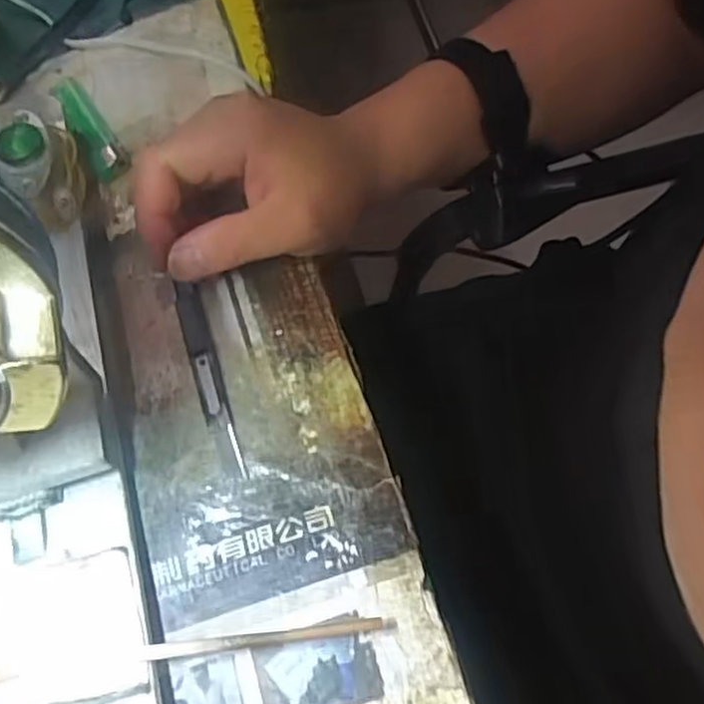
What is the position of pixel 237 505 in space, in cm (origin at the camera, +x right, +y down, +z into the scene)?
(-4.8, 6.4, 29.6)

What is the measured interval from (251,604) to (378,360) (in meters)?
0.331

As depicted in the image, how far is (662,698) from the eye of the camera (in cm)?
45.4

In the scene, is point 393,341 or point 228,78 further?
point 393,341

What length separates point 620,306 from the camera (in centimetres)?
54.3

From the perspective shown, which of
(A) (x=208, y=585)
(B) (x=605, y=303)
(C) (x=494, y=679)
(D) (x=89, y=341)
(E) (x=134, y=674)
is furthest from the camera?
(B) (x=605, y=303)

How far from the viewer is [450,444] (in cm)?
57.7

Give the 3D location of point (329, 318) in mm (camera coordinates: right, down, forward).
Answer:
(-11, -16, 336)

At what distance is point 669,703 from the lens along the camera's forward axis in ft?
1.479

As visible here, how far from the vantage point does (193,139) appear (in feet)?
0.931

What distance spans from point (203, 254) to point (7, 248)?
133 mm

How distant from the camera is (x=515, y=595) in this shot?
1.720ft

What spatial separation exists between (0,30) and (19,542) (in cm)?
34.4

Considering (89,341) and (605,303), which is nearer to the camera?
(89,341)

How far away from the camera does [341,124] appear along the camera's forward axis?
1.084 feet

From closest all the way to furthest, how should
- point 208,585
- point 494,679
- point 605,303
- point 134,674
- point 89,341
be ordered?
point 134,674, point 208,585, point 89,341, point 494,679, point 605,303

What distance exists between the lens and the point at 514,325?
1.873 ft

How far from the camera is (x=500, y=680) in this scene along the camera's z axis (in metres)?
0.492

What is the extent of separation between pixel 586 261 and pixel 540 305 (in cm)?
4.8

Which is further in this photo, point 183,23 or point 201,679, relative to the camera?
point 183,23

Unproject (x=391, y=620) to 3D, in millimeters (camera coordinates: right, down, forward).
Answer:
(15, 105, 276)

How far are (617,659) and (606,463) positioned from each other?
0.138m

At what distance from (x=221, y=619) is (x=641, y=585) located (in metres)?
0.346
